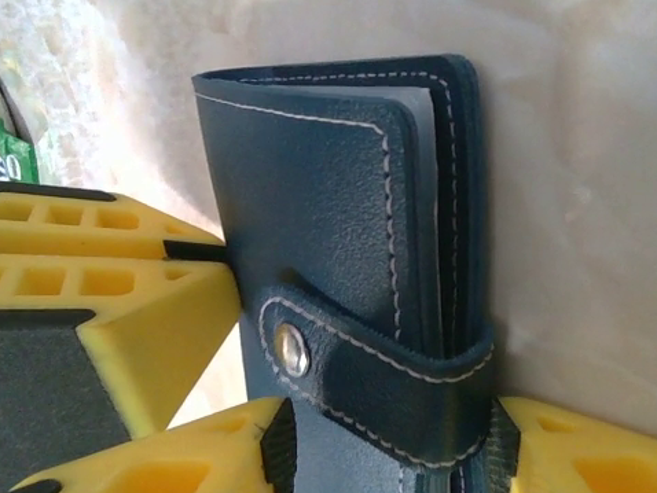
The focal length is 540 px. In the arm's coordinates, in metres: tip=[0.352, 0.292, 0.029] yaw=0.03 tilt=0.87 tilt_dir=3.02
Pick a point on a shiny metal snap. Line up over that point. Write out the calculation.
Shiny metal snap: at (289, 345)
Where the gripper would land: (392, 424)
Gap right in the picture ≈ -0.025 m
Gap up in the picture ≈ 0.007 m
Picture right, in the arm's axes = (cos(yaw), sin(yaw)) = (cos(0.03), sin(0.03)) = (1.000, 0.030)
Picture up, in the arm's axes = (-sin(yaw), cos(yaw)) = (-0.030, 1.000)
Move = gap right · picture right + gap up · picture up = -0.025 · (1.000, 0.030) + 0.007 · (-0.030, 1.000) = (-0.025, 0.006) m
New position = tip + move = (0.352, 0.292) + (-0.025, 0.006) = (0.327, 0.298) m
Length of the move = √((-0.025)² + 0.006²) = 0.026 m
Lined up before moving (within 0.02 m)? 0.026 ≥ 0.02, so no
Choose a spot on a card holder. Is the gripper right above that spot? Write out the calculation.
Card holder: at (348, 165)
Where the gripper would land: (392, 424)
Gap right in the picture ≈ -0.006 m
Gap up in the picture ≈ 0.046 m
Picture right, in the arm's axes = (cos(yaw), sin(yaw)) = (cos(0.03), sin(0.03)) = (1.000, 0.030)
Picture up, in the arm's axes = (-sin(yaw), cos(yaw)) = (-0.030, 1.000)
Move = gap right · picture right + gap up · picture up = -0.006 · (1.000, 0.030) + 0.046 · (-0.030, 1.000) = (-0.007, 0.046) m
New position = tip + move = (0.352, 0.292) + (-0.007, 0.046) = (0.345, 0.338) m
Length of the move = √((-0.007)² + 0.046²) = 0.047 m
Lined up (within 0.02 m)? 0.047 ≥ 0.02, so no
